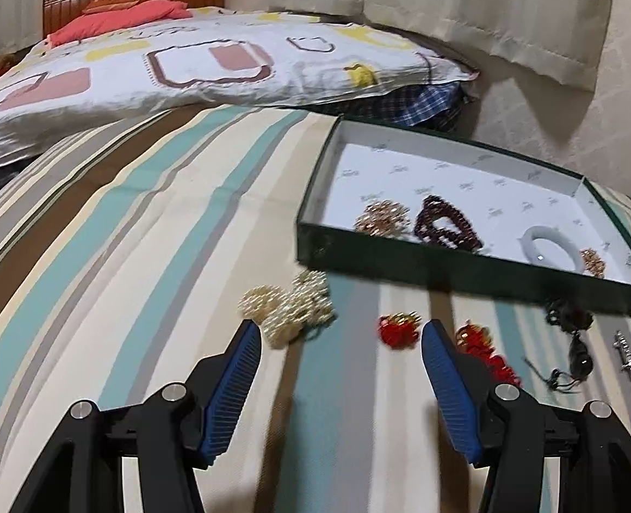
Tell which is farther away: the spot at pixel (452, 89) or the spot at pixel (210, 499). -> the spot at pixel (452, 89)
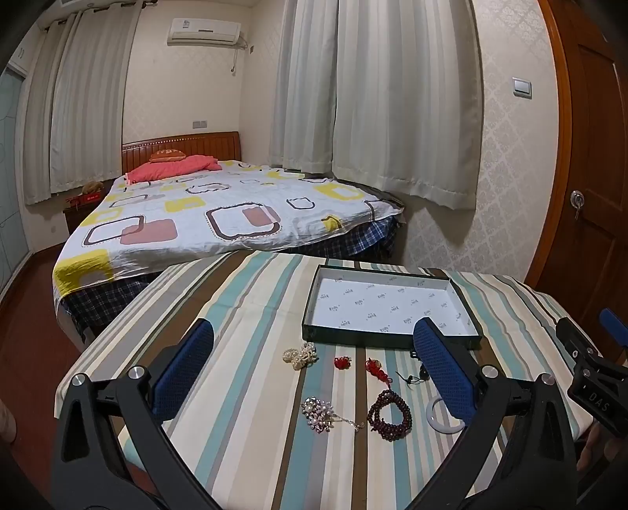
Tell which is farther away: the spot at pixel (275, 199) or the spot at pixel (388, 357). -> the spot at pixel (275, 199)
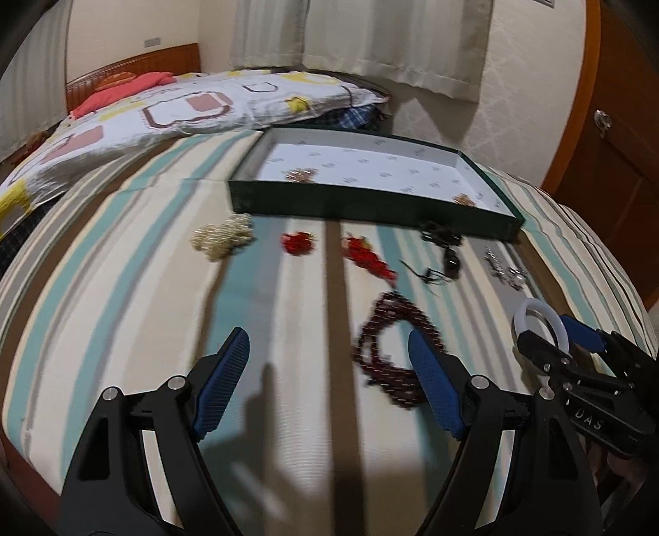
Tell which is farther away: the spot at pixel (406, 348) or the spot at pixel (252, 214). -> the spot at pixel (252, 214)
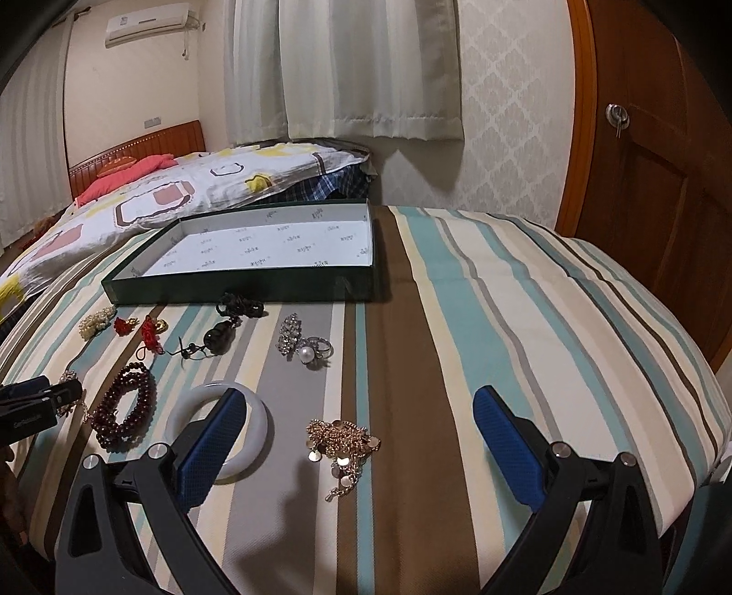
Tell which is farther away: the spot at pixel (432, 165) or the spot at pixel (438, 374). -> the spot at pixel (432, 165)
